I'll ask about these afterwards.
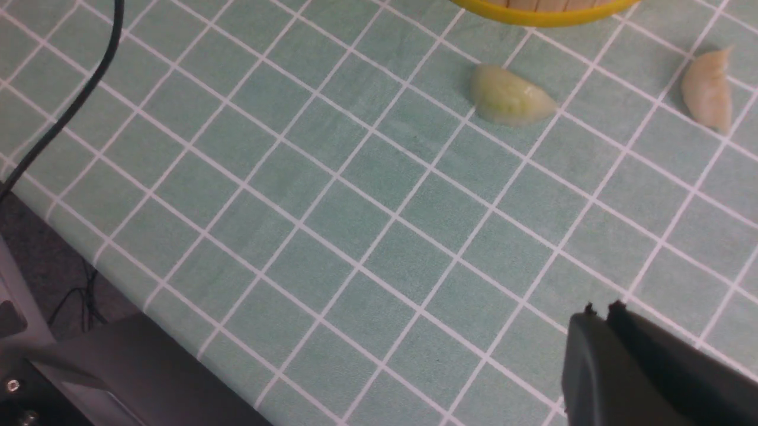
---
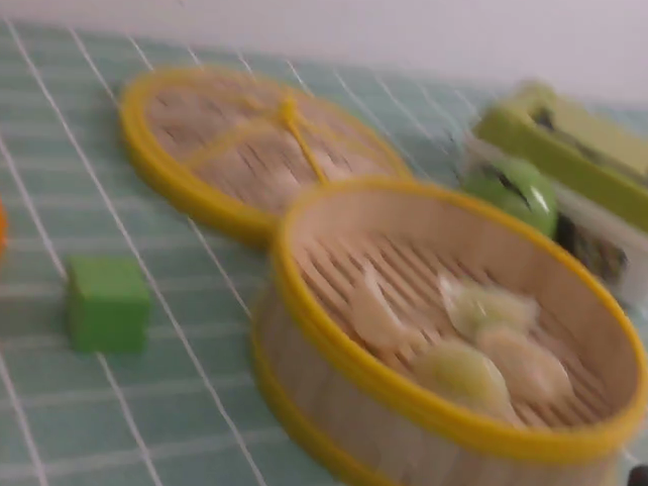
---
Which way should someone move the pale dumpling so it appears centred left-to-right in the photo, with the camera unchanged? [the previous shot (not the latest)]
left
